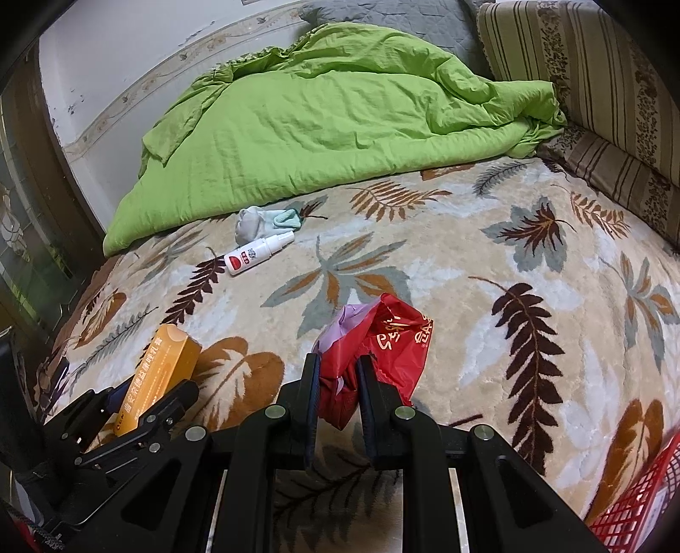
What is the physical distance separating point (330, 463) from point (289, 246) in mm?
274

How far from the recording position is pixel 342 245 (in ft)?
1.042

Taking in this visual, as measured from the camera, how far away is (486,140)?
40.0 cm

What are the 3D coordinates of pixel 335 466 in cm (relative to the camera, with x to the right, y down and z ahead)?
(0.0, 10.9, 13.8)

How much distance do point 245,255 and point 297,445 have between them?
287mm

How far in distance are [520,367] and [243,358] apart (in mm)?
232

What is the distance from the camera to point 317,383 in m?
0.095

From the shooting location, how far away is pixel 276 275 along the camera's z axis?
311mm

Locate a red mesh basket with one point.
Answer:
(638, 511)

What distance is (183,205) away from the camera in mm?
488

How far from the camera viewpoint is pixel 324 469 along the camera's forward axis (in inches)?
5.43

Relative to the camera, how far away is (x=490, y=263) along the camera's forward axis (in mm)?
233

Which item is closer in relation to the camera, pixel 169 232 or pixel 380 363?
pixel 380 363

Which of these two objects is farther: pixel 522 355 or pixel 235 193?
pixel 235 193

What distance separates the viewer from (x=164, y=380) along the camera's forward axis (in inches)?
5.61

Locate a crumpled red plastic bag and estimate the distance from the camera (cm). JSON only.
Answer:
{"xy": [382, 345], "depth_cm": 11.5}

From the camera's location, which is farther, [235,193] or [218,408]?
[235,193]

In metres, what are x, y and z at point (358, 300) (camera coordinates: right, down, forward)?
(0.022, 0.006, 0.246)

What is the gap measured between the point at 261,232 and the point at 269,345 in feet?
0.612
